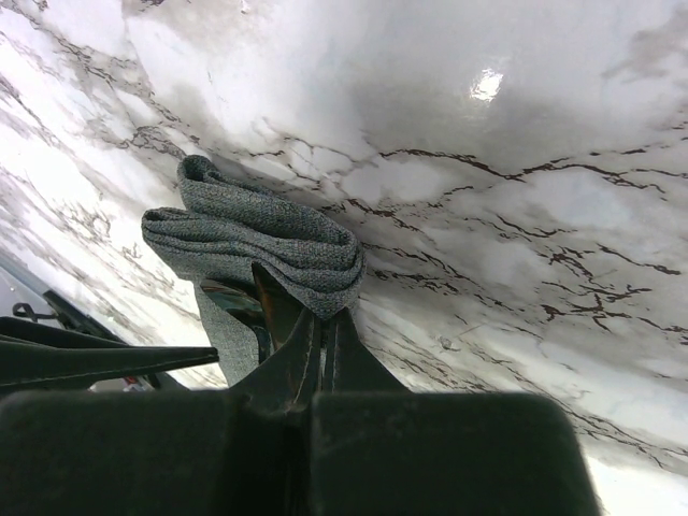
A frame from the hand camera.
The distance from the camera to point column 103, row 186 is 23.2 cm.
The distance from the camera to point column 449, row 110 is 9.6 cm.
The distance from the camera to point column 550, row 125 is 8.6 cm.
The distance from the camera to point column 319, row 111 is 11.7 cm.
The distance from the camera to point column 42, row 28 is 17.0 cm.
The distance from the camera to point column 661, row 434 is 11.9 cm.
